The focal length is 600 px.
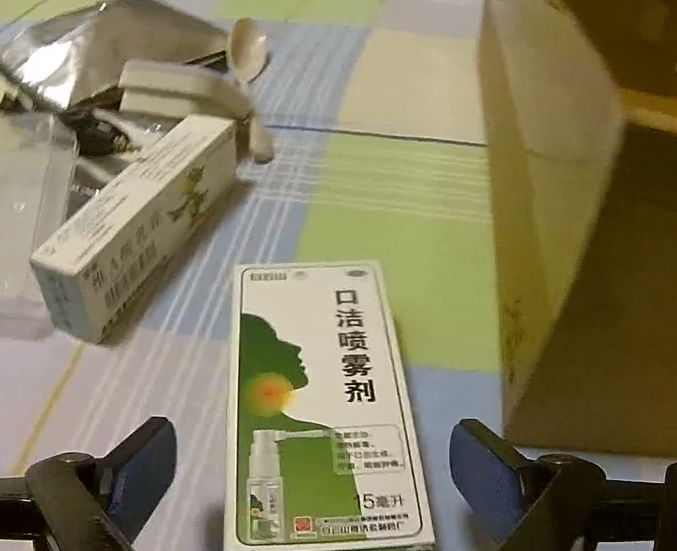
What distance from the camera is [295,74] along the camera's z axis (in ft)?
1.350

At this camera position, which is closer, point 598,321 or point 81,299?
point 598,321

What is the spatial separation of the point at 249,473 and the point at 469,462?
0.068 metres

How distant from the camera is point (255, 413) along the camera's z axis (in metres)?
0.174

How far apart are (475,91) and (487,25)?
0.175 ft

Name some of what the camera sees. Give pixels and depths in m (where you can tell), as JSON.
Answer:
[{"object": "green-and-white spray box", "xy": [323, 413], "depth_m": 0.175}, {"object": "spoon", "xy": [251, 73]}, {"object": "open cardboard box", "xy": [676, 210], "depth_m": 0.129}]

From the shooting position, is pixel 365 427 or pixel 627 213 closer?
pixel 627 213

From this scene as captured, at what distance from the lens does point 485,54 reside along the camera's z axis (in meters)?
0.376

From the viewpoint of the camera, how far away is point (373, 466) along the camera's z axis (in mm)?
162

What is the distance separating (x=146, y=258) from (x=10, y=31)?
0.409 m

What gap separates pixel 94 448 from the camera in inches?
7.68

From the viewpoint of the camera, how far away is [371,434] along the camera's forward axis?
0.170 metres

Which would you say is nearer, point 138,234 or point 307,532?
point 307,532

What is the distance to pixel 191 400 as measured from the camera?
21.4 centimetres

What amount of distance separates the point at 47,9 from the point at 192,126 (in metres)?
0.389

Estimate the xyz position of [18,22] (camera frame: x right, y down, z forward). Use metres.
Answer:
(-0.319, -0.258, 0.507)

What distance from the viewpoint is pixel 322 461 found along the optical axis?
163 mm

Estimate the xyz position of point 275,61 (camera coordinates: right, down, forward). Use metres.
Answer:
(-0.046, -0.159, 0.427)
